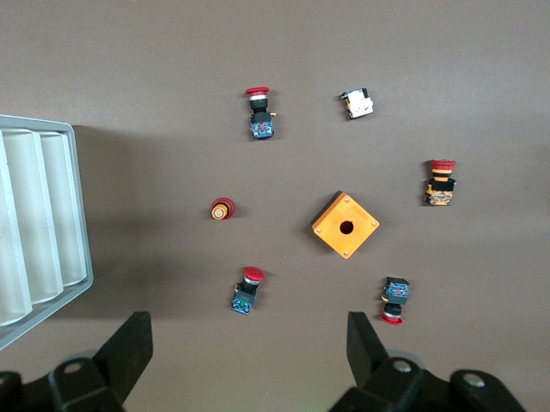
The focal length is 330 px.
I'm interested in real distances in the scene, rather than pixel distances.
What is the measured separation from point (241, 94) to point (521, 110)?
463 millimetres

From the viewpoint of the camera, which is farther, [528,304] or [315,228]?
[528,304]

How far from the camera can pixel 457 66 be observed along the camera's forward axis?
0.536 meters

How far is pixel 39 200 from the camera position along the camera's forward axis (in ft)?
1.555

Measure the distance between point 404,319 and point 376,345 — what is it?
1.821 feet

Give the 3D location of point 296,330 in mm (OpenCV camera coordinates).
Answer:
(35, 224, 619)

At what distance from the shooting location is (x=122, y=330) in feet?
0.420

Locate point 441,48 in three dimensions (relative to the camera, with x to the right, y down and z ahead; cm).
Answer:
(26.3, -26.0, 53.1)

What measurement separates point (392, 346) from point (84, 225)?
603mm

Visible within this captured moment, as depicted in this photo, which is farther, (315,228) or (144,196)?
(144,196)

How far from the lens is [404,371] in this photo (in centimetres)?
10.2

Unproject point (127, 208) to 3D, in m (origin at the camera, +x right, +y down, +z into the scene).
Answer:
(-0.262, -0.003, 0.581)

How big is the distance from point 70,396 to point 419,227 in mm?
582

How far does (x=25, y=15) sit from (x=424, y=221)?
740mm

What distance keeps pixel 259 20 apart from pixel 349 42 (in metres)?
0.147

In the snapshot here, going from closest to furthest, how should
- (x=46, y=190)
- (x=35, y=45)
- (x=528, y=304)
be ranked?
(x=46, y=190), (x=35, y=45), (x=528, y=304)

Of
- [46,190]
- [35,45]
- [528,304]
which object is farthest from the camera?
[528,304]

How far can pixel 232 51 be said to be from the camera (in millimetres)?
535

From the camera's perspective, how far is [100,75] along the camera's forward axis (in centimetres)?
54.3

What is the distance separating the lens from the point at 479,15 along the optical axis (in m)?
0.522

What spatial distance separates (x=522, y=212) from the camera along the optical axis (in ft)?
1.894

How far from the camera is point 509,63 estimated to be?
534mm

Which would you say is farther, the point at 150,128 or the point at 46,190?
the point at 150,128
